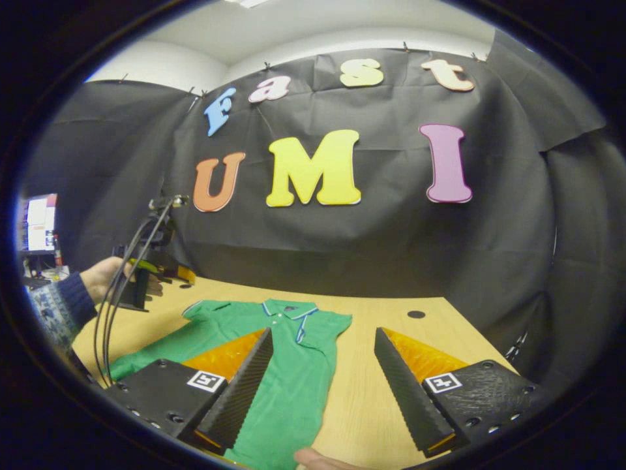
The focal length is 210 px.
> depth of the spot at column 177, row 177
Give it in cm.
It's 91.5cm away.
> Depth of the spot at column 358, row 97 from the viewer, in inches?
Around 25.0in.
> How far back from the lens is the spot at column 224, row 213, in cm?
Approximately 81.3cm.
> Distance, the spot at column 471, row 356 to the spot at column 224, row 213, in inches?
38.1in
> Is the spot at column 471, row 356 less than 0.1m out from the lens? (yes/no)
no
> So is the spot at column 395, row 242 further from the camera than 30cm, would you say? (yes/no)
yes
